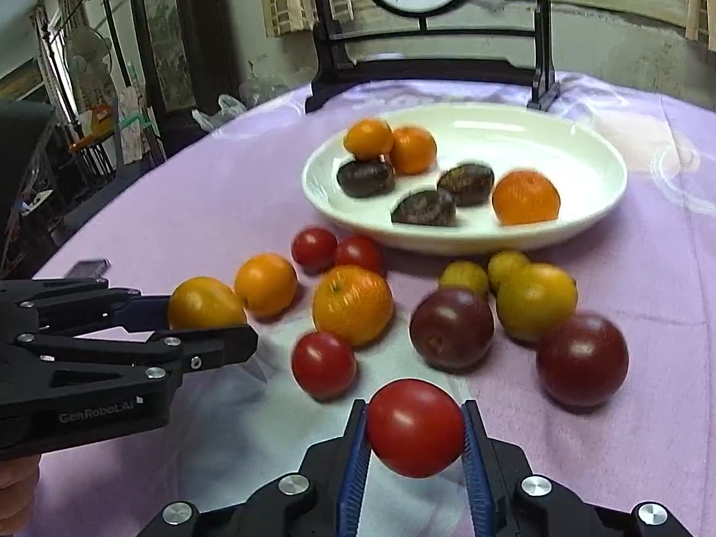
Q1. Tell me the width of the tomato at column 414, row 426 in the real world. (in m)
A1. Around 0.028 m.

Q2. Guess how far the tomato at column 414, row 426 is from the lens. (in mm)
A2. Around 102 mm.

